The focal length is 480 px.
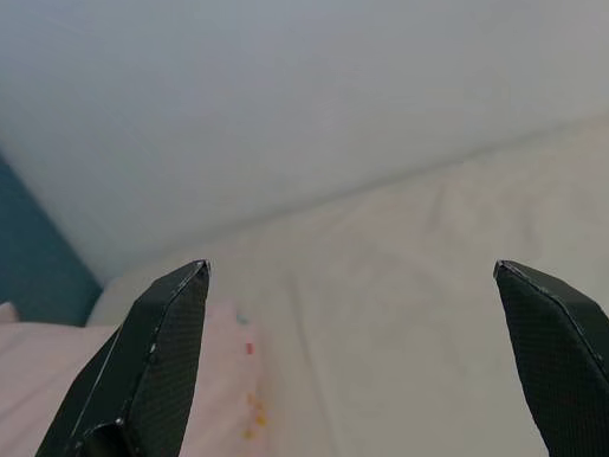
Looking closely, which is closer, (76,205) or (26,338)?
(26,338)

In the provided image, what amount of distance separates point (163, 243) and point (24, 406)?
18.06 inches

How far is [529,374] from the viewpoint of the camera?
98mm

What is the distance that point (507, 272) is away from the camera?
0.109m

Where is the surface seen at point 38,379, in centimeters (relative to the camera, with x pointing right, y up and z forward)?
(-24.3, -13.8, 44.3)

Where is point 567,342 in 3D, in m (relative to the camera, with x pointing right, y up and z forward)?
(0.045, -0.020, 0.082)

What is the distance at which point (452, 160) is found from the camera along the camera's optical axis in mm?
833

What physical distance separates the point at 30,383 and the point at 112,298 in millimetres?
397

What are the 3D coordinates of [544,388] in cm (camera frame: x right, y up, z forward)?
(4.5, -3.0, 9.0)

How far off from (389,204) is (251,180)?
23.8 centimetres

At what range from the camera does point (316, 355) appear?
0.572m

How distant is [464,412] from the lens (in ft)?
1.514

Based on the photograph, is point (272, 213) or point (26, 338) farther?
point (272, 213)

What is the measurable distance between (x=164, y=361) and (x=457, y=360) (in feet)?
1.581

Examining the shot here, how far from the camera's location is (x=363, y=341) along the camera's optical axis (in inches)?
22.46

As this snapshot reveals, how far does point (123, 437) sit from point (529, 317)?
78 millimetres

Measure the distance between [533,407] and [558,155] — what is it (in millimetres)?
817

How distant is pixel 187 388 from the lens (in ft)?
0.310

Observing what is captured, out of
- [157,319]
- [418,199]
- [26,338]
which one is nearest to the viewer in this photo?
[157,319]

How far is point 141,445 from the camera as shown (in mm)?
73

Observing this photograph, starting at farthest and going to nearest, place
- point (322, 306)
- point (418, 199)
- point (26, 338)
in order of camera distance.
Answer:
point (418, 199), point (322, 306), point (26, 338)

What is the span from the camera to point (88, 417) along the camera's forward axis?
69 millimetres
